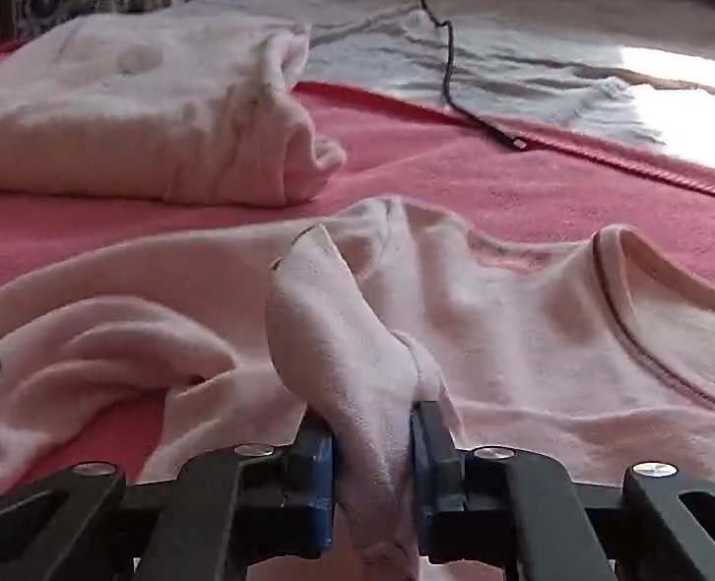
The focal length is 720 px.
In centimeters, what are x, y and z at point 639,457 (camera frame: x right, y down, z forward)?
(7.8, 4.7, 19.1)

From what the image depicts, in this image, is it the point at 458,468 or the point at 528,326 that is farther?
the point at 528,326

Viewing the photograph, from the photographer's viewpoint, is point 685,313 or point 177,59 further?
point 177,59

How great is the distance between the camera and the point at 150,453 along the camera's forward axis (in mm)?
197

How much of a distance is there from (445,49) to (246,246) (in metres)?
0.388

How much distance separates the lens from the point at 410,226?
0.286m

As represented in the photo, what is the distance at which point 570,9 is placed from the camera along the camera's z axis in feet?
2.345

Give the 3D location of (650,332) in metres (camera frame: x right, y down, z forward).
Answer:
(0.102, 0.016, 0.244)

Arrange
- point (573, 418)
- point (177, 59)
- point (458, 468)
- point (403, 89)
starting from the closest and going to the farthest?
1. point (458, 468)
2. point (573, 418)
3. point (177, 59)
4. point (403, 89)

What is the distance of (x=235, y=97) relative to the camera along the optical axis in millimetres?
338

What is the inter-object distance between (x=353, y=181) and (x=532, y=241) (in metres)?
0.093

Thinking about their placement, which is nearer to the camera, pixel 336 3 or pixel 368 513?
pixel 368 513

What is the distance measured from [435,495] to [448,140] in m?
0.328

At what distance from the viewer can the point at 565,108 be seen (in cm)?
46.0

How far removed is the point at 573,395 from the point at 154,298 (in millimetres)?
136

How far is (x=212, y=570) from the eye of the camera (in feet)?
0.226

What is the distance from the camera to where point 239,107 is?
331 millimetres

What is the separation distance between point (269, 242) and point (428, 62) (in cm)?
34.6

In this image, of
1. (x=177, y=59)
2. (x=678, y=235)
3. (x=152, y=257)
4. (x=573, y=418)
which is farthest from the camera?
(x=177, y=59)

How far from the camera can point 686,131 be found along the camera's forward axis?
43.9 centimetres

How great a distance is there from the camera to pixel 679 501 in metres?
0.079

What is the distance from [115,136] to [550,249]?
0.667ft

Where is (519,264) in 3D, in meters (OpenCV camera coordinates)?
(0.064, -0.010, 0.288)
